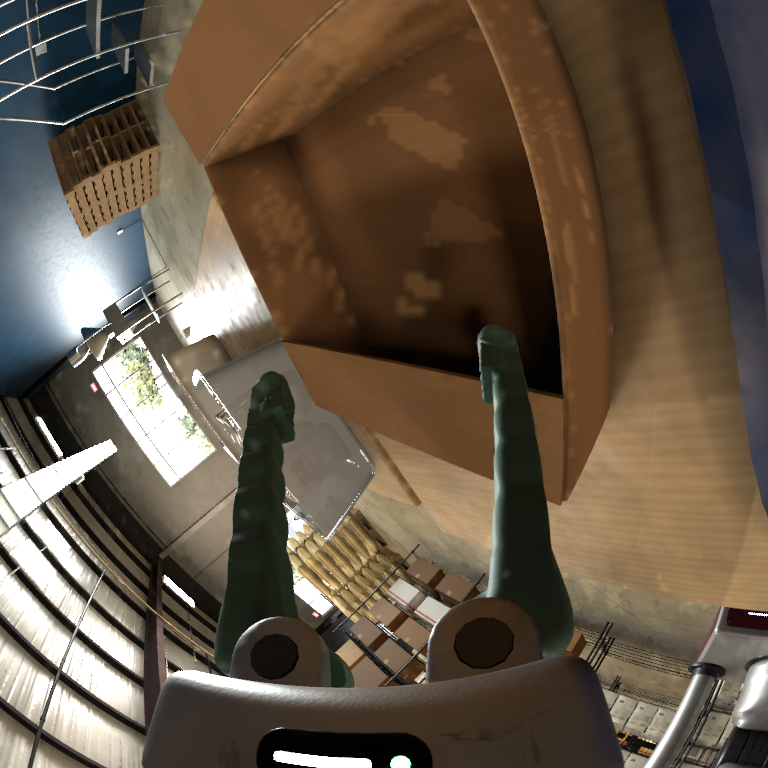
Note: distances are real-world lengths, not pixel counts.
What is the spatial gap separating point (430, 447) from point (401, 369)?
0.245ft

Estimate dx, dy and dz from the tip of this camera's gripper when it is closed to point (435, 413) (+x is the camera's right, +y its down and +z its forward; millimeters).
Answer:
(36, 28, 60)

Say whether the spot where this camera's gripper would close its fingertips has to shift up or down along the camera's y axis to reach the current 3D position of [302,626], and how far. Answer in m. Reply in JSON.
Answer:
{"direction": "down", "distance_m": 0.051}

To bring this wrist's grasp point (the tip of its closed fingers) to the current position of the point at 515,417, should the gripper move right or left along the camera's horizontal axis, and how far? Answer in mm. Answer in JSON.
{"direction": "right", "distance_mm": 40}

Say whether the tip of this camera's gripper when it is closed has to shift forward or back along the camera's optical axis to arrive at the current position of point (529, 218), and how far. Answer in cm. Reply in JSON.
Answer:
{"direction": "forward", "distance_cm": 2.3}

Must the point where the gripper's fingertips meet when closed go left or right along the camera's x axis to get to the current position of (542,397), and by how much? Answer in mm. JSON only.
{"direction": "right", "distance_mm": 79}

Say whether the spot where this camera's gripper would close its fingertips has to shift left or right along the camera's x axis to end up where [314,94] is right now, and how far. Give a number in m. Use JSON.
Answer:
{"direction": "left", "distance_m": 0.053}

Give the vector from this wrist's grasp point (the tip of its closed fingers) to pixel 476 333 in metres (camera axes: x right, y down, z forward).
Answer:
(0.083, -0.037, 0.123)

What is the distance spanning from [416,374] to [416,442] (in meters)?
0.079

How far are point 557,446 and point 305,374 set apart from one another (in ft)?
0.890

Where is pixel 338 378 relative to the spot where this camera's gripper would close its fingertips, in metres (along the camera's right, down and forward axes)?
(-0.041, 0.003, 0.138)

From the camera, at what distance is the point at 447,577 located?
367.4 cm

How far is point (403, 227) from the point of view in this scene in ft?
0.912

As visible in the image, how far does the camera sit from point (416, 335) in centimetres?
35.7

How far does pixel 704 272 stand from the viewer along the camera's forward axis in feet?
0.433

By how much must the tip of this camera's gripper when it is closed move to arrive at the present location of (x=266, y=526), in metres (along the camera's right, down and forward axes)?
(-0.029, 0.044, -0.094)

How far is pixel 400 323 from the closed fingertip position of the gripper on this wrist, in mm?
199

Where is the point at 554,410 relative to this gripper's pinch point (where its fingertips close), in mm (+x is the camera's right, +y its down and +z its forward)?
(85, 21, -18)

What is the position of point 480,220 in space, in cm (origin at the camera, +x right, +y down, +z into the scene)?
(7.0, -11.9, 22.4)

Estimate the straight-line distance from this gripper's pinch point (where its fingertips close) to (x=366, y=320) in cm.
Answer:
24.2
